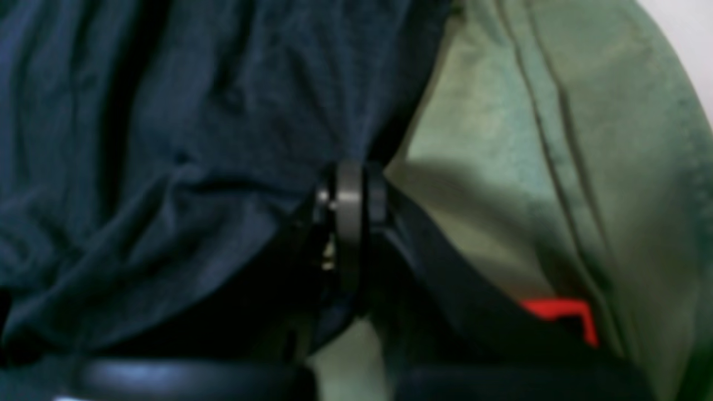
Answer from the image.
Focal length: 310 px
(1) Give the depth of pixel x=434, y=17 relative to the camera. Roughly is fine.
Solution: Its depth is about 13 cm.
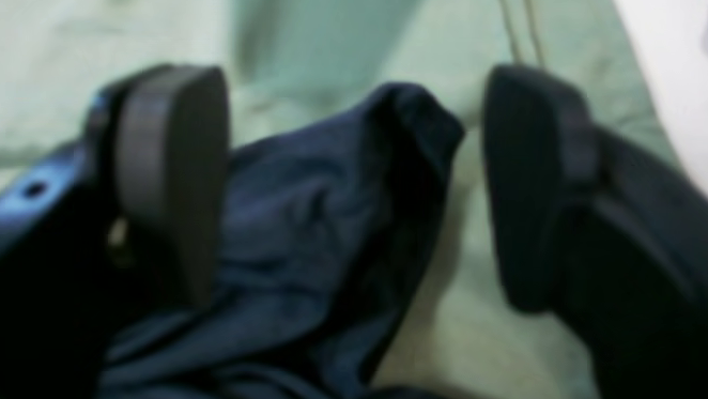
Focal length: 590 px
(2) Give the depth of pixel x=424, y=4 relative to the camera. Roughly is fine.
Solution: Its depth is about 27 cm.
